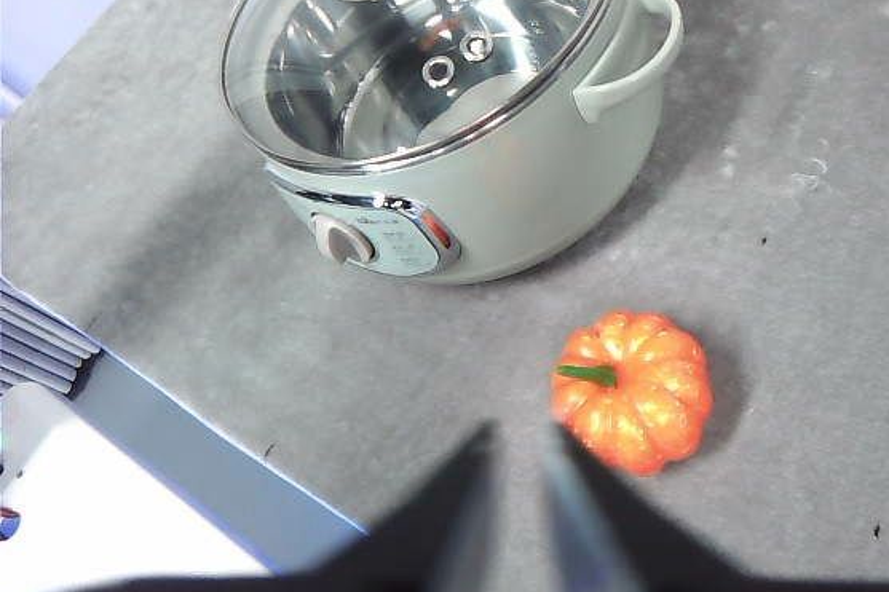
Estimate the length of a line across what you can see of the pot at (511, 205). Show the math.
True span ≈ 25.6 cm
Edge pixels: (224, 101), (663, 101)
Span in pixels = 663 - 224 = 439 px
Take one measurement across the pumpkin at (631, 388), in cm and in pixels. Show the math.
True span ≈ 7.7 cm
Edge pixels: (559, 361), (707, 417)
Span in pixels = √((707 - 559)² + (417 - 361)²) = 158 px
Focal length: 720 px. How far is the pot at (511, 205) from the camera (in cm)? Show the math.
Distance = focal length · true span / span in pixels = 720 · 25.6 / 439 = 42.0 cm
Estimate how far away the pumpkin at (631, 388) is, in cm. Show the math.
Distance = focal length · true span / span in pixels = 720 · 7.7 / 158 = 35.1 cm
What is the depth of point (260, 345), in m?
0.498
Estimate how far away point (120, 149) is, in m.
0.664
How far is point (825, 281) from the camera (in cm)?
39.0
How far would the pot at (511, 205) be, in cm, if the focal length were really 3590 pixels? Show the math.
Distance = focal length · true span / span in pixels = 3590 · 25.6 / 439 = 209.3 cm
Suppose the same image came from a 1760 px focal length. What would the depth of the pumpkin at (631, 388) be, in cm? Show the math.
Distance = focal length · true span / span in pixels = 1760 · 7.7 / 158 = 85.8 cm
